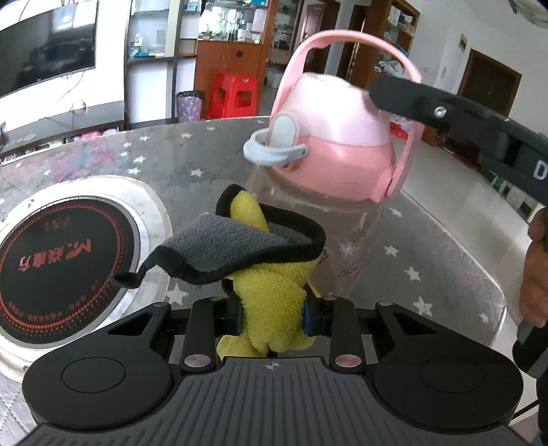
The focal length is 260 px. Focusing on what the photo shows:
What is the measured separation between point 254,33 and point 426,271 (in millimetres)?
2752

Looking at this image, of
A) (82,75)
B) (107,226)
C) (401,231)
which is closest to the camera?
(107,226)

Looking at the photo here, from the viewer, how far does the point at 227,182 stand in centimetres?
39.4

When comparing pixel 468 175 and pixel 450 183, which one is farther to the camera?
pixel 468 175

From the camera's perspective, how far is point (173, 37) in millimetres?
1391

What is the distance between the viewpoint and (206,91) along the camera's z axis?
2.136 metres

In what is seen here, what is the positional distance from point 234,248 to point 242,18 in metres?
2.858

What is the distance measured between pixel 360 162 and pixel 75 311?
283mm

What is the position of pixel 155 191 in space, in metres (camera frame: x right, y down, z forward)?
(-0.172, -0.049, 0.347)

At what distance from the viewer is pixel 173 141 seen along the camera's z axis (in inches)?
18.64

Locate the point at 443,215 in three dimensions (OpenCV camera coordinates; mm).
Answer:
(1606, -93, 2026)

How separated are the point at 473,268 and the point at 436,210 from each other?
2.097 metres

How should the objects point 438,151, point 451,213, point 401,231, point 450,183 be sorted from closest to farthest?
point 401,231 < point 451,213 < point 450,183 < point 438,151

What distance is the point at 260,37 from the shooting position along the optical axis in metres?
2.116

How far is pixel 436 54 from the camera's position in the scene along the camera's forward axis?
2.678 metres

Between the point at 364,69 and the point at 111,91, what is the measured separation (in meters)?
3.346

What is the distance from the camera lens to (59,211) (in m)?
0.281

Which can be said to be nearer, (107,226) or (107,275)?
(107,275)

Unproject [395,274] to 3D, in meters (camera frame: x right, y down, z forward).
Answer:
(0.162, 0.065, 0.307)

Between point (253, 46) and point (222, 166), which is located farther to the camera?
point (253, 46)

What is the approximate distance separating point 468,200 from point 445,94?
3.303 meters

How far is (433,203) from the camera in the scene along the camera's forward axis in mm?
2147

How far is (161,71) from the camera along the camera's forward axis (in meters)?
1.779
